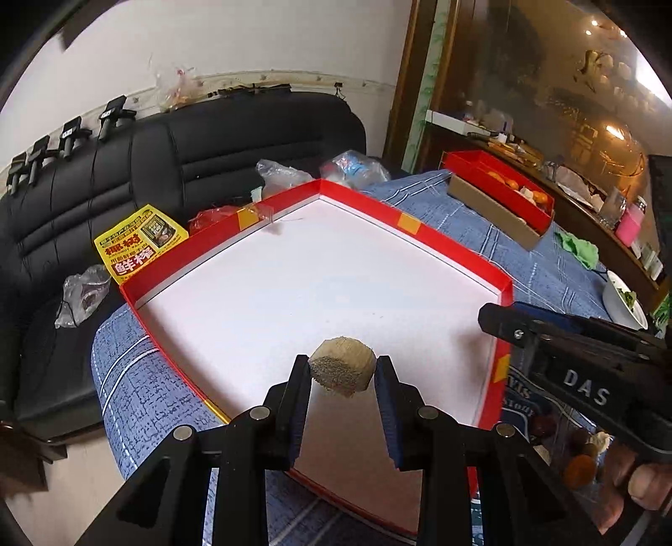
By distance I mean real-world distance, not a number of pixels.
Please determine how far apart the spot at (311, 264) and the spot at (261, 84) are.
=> 117.9 cm
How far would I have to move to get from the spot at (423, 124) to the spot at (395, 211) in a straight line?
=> 109.1 cm
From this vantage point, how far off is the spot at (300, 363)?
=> 11.5 cm
